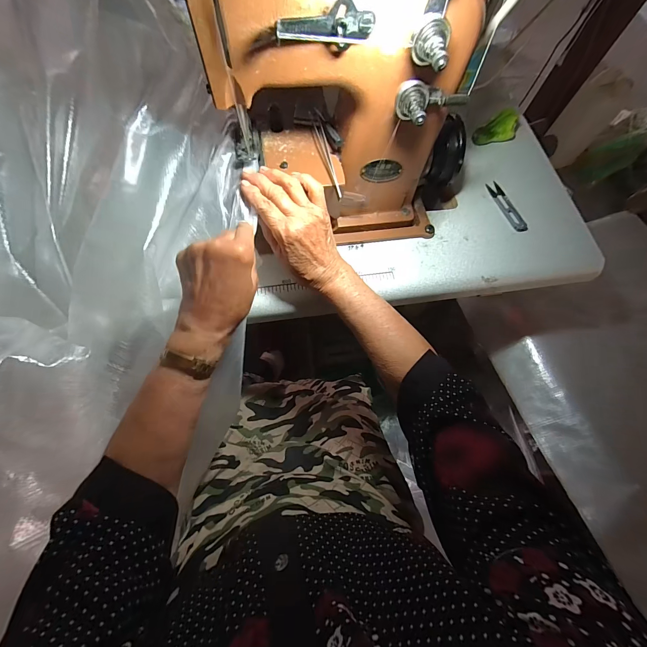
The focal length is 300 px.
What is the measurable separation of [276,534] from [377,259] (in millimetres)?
356

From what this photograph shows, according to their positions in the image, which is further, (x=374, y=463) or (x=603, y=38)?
(x=603, y=38)

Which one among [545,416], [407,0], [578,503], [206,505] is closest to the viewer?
[407,0]

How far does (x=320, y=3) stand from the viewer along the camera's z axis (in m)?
0.232

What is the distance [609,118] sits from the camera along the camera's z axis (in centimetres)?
136.5

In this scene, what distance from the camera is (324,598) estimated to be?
0.721 feet

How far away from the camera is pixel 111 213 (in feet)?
1.031

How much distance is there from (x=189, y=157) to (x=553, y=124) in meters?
1.803

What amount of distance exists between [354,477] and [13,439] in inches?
16.36

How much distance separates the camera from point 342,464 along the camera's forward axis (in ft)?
1.658

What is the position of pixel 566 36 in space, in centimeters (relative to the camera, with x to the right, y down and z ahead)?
(90.3, -106.9, 112.0)

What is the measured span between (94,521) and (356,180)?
44.7cm

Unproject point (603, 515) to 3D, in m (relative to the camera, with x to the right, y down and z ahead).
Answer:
(0.539, 0.369, 0.579)

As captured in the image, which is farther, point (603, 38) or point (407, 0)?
point (603, 38)

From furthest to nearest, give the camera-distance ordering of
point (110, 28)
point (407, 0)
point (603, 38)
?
1. point (603, 38)
2. point (110, 28)
3. point (407, 0)

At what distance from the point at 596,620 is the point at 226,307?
317 mm

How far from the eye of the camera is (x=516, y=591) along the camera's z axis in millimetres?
174

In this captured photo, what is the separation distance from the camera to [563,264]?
0.460 metres

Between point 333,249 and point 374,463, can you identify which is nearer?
point 333,249

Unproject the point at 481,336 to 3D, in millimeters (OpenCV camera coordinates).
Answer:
(406, 32, 774)

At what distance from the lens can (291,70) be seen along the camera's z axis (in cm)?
27.2

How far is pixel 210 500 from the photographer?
474 millimetres

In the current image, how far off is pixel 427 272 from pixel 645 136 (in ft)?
6.517
